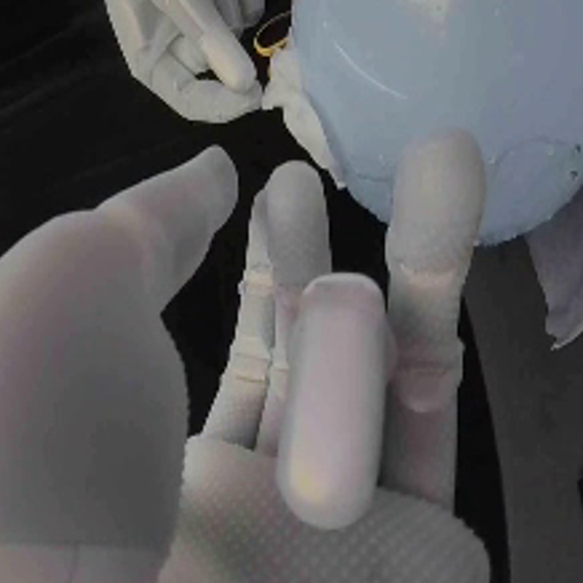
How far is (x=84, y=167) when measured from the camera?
0.799 m

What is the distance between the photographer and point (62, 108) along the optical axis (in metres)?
0.875

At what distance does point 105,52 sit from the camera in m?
0.924

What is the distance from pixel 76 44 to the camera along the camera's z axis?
3.158 ft

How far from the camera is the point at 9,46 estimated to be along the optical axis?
0.917 meters

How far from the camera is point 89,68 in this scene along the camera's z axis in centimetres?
91.3

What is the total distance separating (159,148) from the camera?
0.788 metres
